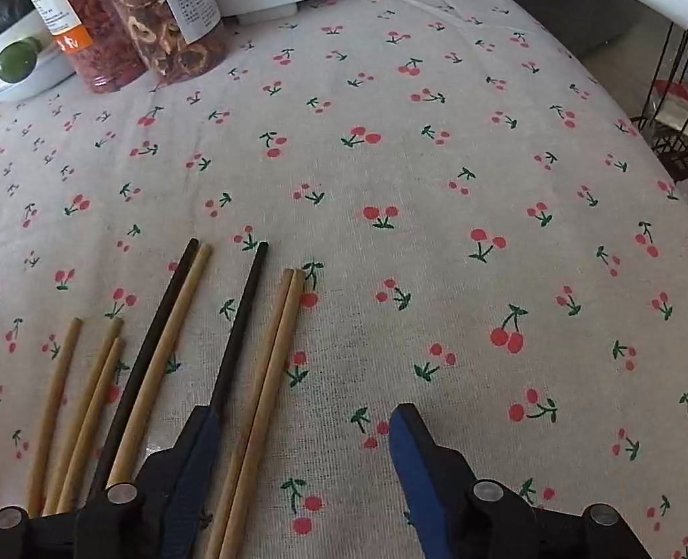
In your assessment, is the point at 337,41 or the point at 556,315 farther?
the point at 337,41

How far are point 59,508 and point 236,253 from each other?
0.409ft

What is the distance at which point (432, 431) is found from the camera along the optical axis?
0.397ft

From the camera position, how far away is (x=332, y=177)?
171mm

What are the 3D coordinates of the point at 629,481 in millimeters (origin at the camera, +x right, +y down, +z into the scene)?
(101, 66, 102)

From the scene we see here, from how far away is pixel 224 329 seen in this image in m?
0.144

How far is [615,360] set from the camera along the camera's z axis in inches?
4.86

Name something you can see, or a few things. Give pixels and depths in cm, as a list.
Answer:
- black chopstick (238,322): 14.2 cm

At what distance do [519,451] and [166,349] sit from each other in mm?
128

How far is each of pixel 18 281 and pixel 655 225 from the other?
0.313 metres

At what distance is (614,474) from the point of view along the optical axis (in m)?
0.105

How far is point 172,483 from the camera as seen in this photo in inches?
2.95

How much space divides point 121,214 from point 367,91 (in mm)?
137

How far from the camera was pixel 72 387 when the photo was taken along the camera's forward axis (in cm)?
13.6

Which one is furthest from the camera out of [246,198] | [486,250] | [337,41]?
[337,41]

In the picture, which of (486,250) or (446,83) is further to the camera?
(446,83)

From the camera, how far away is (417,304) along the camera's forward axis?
0.142m

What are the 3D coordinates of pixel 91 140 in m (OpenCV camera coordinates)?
(-0.151, -0.088, 0.204)
